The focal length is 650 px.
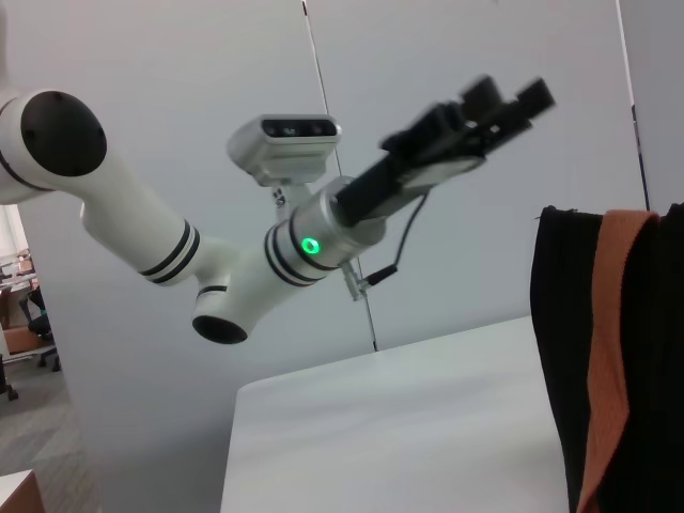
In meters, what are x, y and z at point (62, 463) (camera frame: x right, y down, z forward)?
(-1.163, 0.834, 2.651)

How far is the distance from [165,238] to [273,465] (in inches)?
8.74

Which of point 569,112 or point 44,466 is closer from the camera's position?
point 569,112

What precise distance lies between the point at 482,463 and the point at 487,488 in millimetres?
40

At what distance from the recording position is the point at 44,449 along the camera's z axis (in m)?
2.864

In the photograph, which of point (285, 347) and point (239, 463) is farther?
point (285, 347)

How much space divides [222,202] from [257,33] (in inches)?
8.26

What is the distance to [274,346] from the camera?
85.2cm

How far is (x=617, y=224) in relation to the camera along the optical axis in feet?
0.947

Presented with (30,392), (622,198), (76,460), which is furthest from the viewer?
(30,392)

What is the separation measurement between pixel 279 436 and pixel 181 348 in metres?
0.252

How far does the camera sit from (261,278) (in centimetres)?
54.2

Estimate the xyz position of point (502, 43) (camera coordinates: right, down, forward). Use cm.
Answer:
(19.6, -27.5, 83.4)

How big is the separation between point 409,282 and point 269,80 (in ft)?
1.036

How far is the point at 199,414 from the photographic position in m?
0.850

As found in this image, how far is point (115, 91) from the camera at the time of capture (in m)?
0.782

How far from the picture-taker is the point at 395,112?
82.8 cm

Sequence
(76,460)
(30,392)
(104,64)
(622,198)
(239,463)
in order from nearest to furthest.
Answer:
(239,463), (104,64), (622,198), (76,460), (30,392)

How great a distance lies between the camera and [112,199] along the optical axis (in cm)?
48.4

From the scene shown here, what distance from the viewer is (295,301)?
2.782 feet

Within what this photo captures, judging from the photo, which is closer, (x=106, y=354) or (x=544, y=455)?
(x=544, y=455)

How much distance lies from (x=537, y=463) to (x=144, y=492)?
565mm

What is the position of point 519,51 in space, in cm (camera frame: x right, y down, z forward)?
(21.9, -26.5, 83.9)
